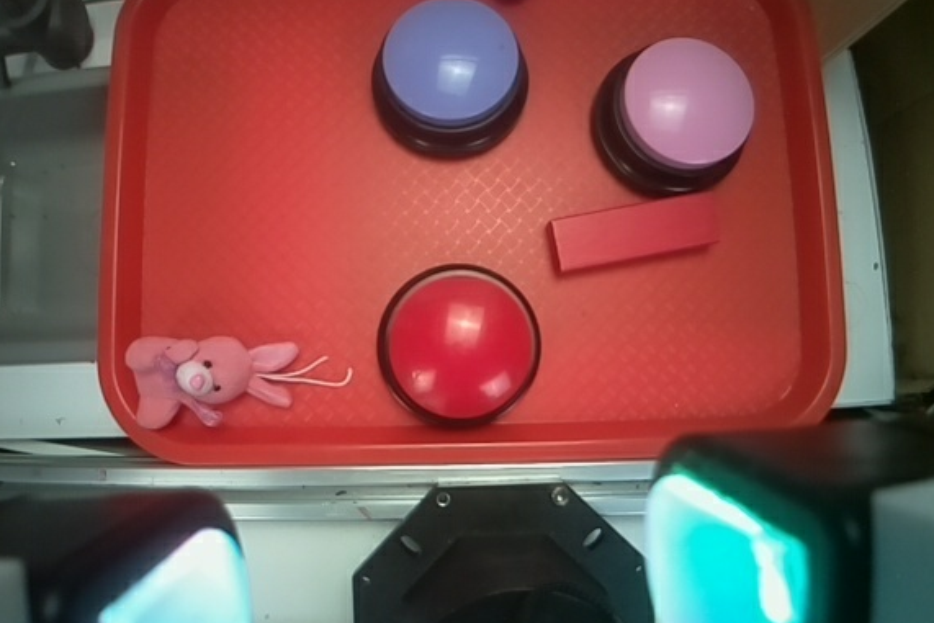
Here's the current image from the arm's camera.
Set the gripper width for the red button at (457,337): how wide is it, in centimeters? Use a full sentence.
In reality, the red button at (457,337) is 8 centimeters wide.

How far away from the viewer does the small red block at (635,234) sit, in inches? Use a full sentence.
Along the camera's viewing axis, the small red block at (635,234) is 11 inches out.

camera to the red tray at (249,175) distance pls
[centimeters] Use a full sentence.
The camera sees the red tray at (249,175) at a depth of 31 centimeters.

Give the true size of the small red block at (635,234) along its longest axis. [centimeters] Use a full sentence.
The estimated length of the small red block at (635,234) is 9 centimeters.

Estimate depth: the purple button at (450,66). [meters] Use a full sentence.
The camera sees the purple button at (450,66) at a depth of 0.28 meters.

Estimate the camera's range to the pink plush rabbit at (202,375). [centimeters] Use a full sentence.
The pink plush rabbit at (202,375) sits 27 centimeters from the camera.

